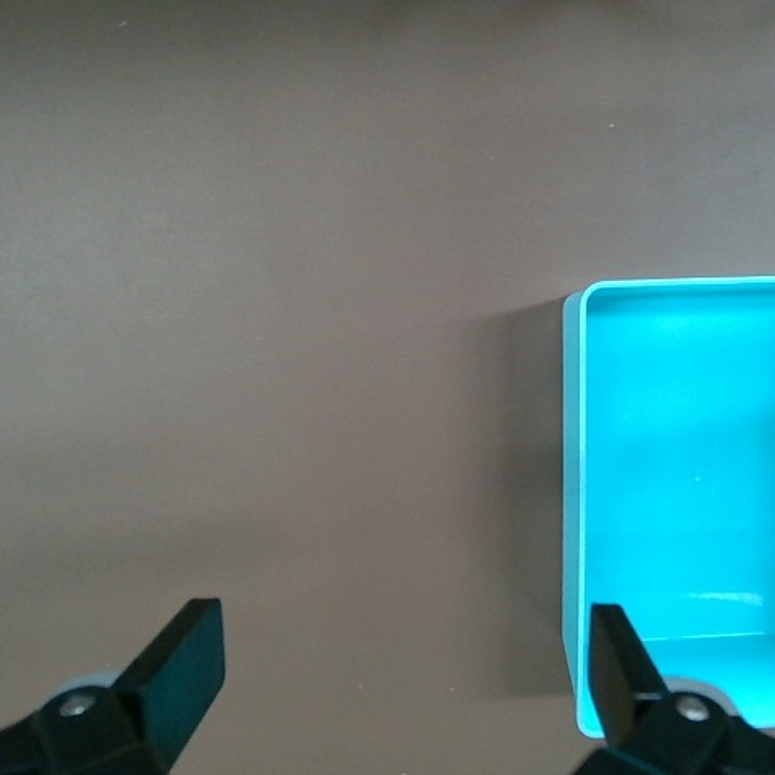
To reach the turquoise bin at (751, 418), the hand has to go right.
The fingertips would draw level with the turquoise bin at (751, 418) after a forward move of 34.1 centimetres.
